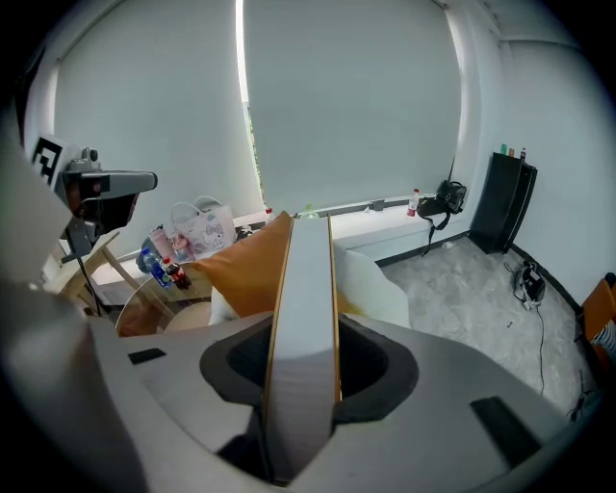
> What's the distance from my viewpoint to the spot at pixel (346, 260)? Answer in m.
Around 0.739m
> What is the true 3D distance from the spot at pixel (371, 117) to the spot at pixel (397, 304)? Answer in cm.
Around 103.5cm
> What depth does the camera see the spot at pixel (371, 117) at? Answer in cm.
Around 67.5cm
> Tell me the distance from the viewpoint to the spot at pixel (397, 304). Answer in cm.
Around 59.6cm
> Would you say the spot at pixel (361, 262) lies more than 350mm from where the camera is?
Yes
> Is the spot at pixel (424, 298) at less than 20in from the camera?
No
